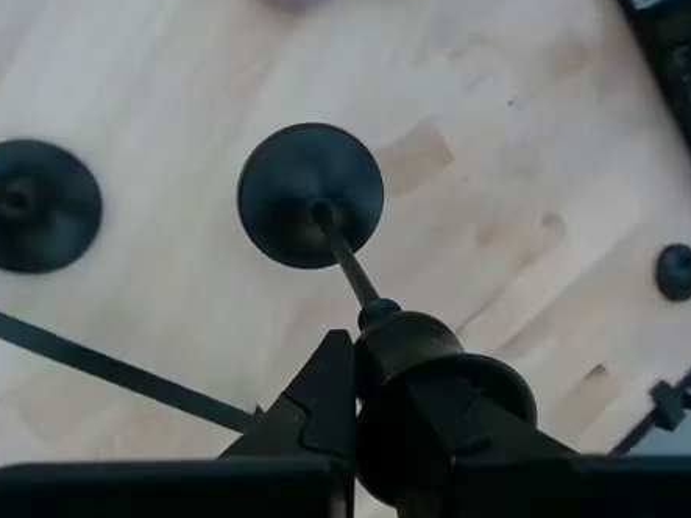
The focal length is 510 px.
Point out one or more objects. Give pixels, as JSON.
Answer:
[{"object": "stem", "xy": [345, 262]}]

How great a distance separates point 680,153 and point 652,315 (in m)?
0.20

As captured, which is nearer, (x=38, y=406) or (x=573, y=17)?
(x=38, y=406)

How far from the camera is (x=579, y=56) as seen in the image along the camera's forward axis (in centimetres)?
57.1

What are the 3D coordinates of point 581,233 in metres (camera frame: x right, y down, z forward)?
(0.255, -0.028, 0.568)

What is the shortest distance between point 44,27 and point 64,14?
0.01 meters

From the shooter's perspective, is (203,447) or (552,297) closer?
(203,447)

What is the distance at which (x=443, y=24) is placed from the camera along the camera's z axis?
50.8 centimetres

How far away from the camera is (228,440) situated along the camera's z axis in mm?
422

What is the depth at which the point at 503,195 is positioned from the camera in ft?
1.74

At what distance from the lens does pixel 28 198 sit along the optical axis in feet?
0.73

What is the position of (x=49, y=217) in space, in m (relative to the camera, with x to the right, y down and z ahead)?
(-0.143, -0.020, 0.232)

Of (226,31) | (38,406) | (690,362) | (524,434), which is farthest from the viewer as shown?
(690,362)

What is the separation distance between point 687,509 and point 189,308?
25.9cm

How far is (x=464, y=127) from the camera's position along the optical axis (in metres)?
0.52

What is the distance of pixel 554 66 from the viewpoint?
55.8cm

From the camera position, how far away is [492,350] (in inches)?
20.58

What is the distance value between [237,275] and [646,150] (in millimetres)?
536
